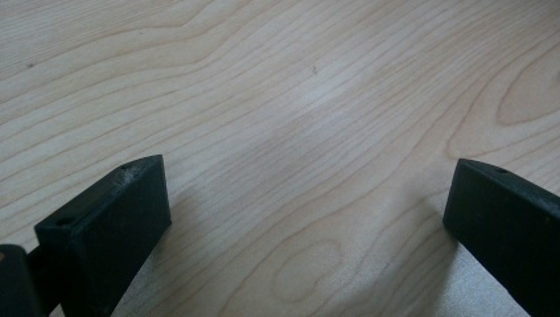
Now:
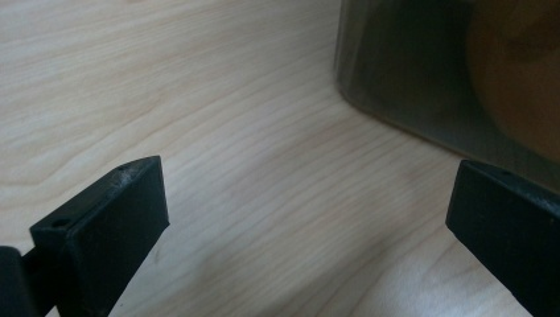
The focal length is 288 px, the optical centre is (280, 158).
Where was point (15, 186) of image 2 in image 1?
[160, 29]
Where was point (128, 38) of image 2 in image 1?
out of view
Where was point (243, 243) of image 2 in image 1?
[389, 59]
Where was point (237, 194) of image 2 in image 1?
[370, 25]
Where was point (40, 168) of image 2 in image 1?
[177, 15]
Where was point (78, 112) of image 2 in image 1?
out of view
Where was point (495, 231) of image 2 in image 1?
on the gripper
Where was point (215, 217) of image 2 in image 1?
[357, 41]
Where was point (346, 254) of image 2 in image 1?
[483, 62]
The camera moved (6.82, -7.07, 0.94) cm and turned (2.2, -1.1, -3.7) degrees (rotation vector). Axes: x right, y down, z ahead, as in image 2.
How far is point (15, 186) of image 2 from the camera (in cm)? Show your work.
Same point in image 1: (160, 29)
Lens distortion: small
Without the rotation = (160, 29) rotated by (-2.2, 1.1, 3.7) degrees = (176, 36)
Parallax in x = 176 - 15 = 161 px
Pixels from centre = 176 - 280 = -104 px
Depth = (focal length * move right - pixels from centre * move ahead) / parallax = (288 * 6.82 - (-104) * 0.94) / 161 = (1964.16 - (-97.76)) / 161 = 2061.92 / 161 = 12.8 cm
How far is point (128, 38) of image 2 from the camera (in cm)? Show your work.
Same point in image 1: out of view, so can't triangulate
Depth ~ 17.1 cm
